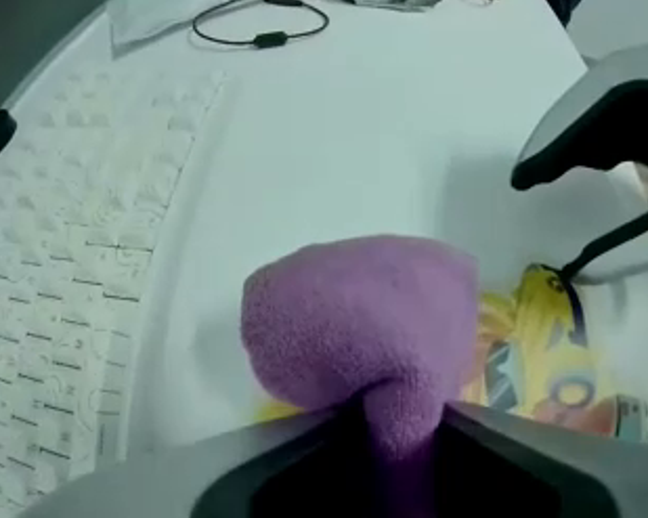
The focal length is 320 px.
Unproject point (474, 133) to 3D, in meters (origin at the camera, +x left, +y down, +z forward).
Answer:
(-0.104, -0.090, 0.197)

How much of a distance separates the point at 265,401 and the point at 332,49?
0.265 meters

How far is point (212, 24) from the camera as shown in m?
0.273

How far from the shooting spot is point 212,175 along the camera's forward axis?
0.627ft

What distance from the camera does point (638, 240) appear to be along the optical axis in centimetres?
9.1

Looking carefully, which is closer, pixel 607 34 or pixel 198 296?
pixel 198 296

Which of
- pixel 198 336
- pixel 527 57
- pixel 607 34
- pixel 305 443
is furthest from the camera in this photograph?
pixel 607 34

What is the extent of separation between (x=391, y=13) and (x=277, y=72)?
15.2 cm

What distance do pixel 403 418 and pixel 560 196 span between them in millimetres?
185

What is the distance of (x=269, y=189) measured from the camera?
184mm

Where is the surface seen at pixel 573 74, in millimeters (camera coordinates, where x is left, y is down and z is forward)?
(-248, -195, 232)

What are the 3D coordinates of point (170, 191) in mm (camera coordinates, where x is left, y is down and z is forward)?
(79, -34, 160)

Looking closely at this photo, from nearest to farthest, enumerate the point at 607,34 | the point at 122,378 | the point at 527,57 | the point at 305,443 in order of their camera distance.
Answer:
the point at 305,443, the point at 122,378, the point at 527,57, the point at 607,34

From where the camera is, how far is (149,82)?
191mm

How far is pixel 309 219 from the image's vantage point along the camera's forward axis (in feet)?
0.572

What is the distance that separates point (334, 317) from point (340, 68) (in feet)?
0.712

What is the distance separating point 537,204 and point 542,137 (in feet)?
0.190

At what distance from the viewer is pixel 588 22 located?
47.62 inches

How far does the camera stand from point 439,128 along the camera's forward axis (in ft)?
0.652

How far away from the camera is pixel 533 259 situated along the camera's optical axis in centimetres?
15.4

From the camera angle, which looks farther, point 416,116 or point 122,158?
point 416,116

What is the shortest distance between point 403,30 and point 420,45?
2.9cm
